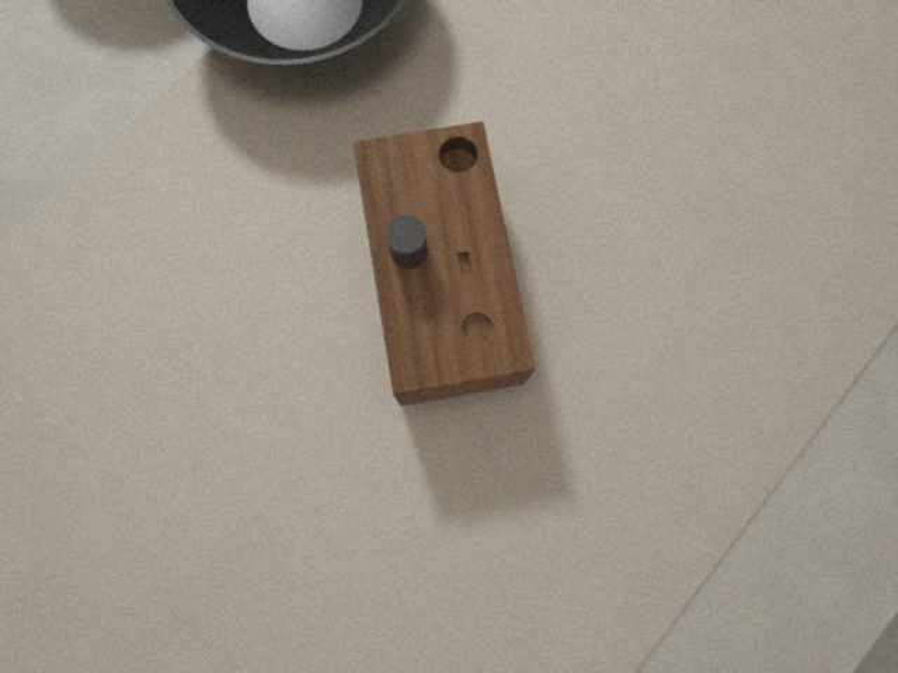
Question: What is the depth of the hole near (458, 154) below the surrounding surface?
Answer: Roughly 0.5 inches

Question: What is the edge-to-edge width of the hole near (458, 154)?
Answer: Roughly 0.8 inches

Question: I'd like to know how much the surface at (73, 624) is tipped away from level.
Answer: Roughly 0 deg

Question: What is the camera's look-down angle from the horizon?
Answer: Roughly 78 deg

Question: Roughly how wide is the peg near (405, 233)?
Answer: Roughly 0.7 inches

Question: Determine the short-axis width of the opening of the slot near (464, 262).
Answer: Roughly 0.2 inches

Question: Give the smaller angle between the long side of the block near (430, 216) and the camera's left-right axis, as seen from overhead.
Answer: Roughly 80 deg

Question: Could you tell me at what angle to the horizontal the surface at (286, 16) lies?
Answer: Roughly 0 deg

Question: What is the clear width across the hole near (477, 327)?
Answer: Roughly 0.6 inches

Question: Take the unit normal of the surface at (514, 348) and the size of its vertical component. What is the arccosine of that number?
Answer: Roughly 0 deg

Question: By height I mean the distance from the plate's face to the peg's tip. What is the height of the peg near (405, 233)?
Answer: Roughly 0.8 inches

